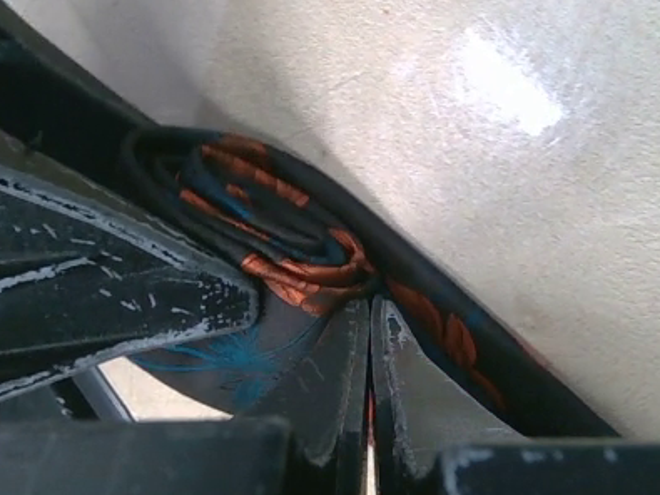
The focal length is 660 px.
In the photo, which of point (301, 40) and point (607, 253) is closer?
point (607, 253)

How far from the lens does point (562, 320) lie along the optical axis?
136 mm

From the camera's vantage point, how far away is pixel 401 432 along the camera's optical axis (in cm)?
7.6

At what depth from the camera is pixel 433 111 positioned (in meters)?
0.14

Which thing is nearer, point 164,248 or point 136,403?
point 164,248

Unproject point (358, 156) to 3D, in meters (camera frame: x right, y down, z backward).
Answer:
(0.007, -0.022, -0.156)

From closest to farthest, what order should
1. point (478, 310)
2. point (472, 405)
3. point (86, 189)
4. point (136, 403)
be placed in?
point (472, 405) < point (86, 189) < point (478, 310) < point (136, 403)

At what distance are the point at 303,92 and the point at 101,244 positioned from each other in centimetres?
6.3

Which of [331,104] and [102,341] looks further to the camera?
[331,104]

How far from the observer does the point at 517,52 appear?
0.13m

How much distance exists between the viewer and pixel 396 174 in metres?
0.15

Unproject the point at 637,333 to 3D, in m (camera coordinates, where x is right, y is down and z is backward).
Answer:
(0.062, 0.017, -0.128)

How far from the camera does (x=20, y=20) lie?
15.0 centimetres

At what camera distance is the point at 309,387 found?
0.308 ft

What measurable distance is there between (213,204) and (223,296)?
0.02m

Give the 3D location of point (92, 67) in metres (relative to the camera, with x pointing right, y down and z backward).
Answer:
(-0.073, -0.055, -0.205)

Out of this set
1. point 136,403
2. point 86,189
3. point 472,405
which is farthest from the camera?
point 136,403

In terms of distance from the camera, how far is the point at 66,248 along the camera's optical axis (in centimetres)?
12.5

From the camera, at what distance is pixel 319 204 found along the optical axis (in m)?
0.15

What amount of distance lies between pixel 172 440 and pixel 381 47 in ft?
0.41

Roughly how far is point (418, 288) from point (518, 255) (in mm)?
24

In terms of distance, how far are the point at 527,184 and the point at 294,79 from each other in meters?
0.06

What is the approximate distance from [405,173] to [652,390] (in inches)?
2.75
